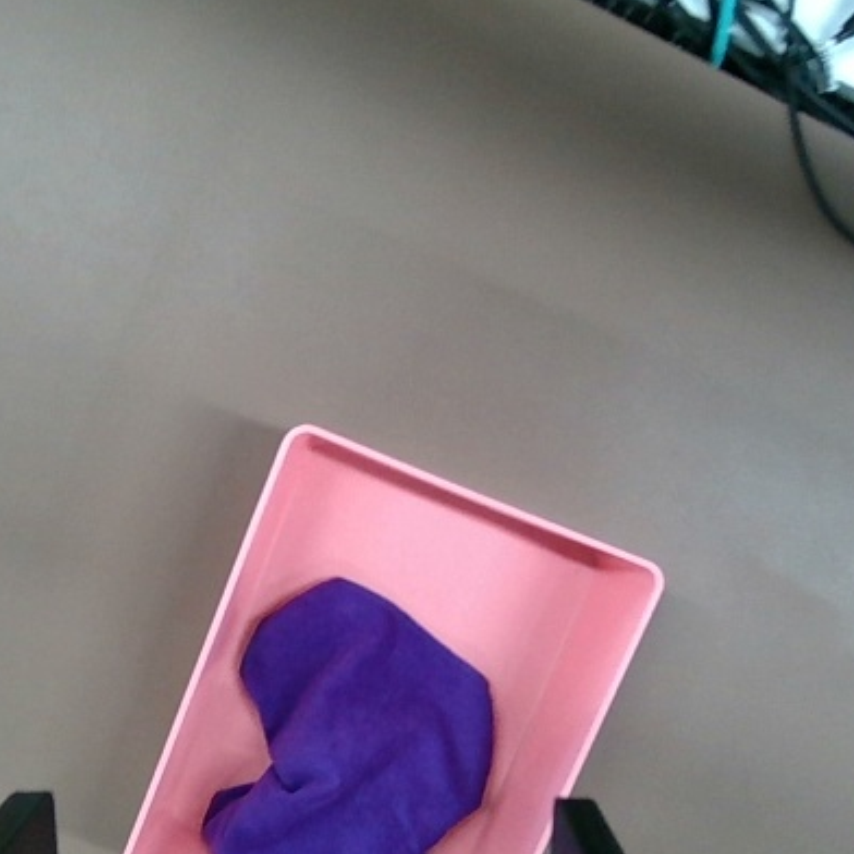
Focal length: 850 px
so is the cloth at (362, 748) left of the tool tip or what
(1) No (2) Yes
(1) No
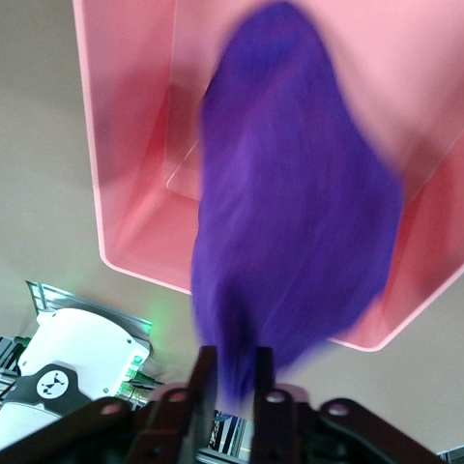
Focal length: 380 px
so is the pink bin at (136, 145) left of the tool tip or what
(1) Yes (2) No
(1) Yes
